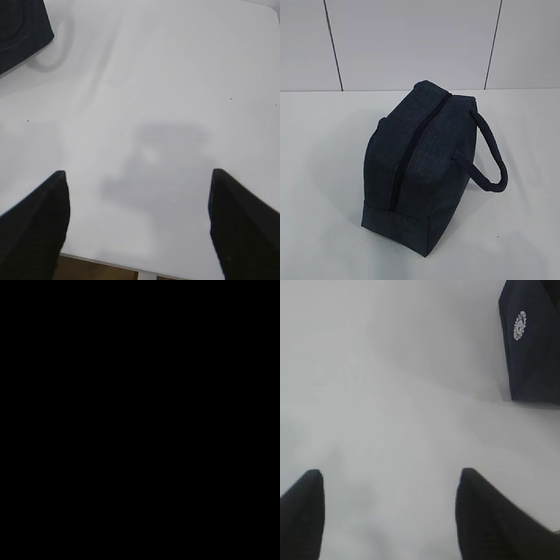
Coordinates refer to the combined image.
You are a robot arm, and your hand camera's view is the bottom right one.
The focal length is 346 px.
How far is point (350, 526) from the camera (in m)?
0.373
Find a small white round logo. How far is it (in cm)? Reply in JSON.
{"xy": [520, 325], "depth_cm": 43.2}
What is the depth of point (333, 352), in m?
0.534
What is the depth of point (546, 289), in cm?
37.7
